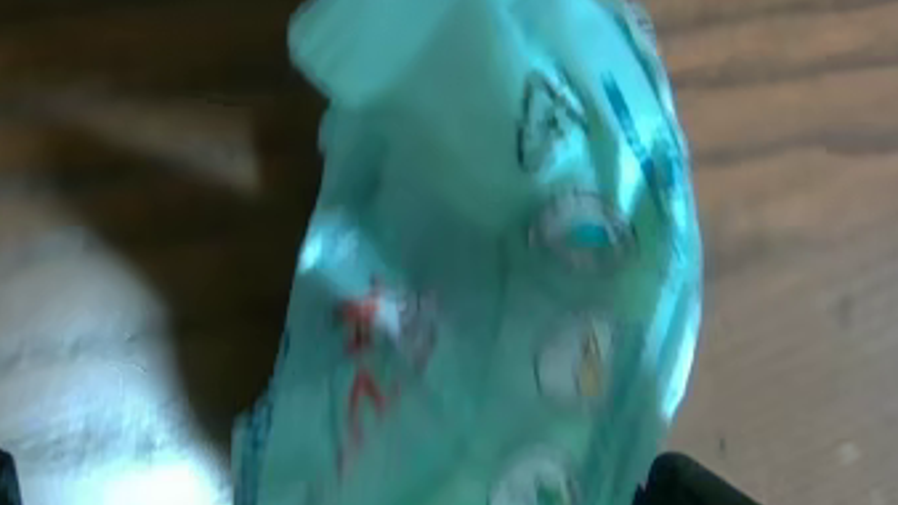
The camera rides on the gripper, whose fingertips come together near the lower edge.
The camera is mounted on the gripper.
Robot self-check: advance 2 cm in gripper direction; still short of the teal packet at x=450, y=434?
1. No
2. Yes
1. No
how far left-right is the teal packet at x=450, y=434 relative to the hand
1.6 cm right
